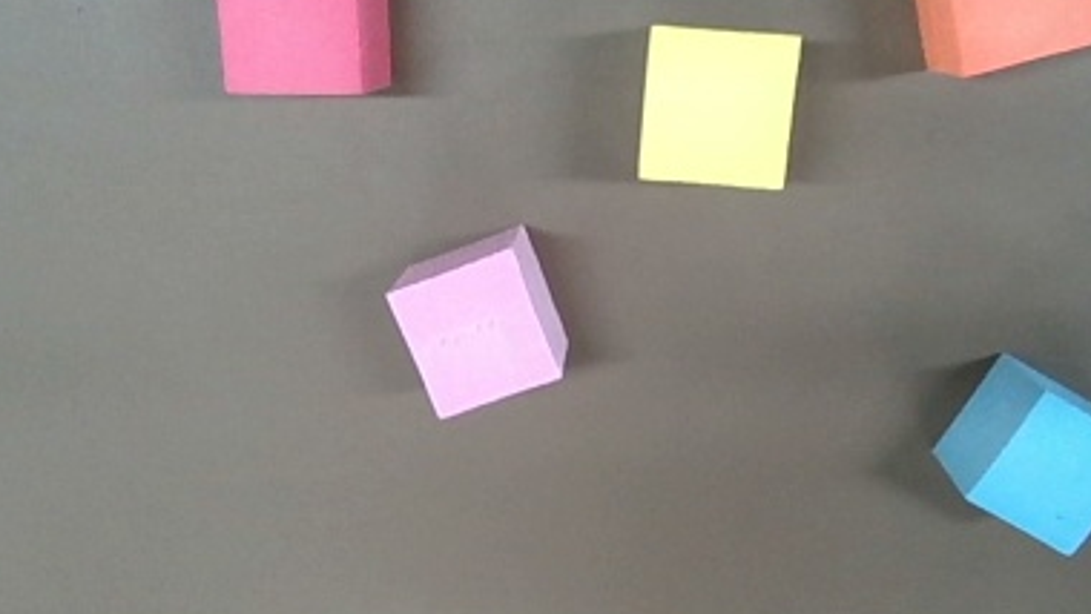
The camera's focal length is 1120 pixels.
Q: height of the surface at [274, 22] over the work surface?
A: It's 6.0 centimeters up.
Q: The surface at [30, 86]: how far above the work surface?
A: Its height is 0.0 centimeters.
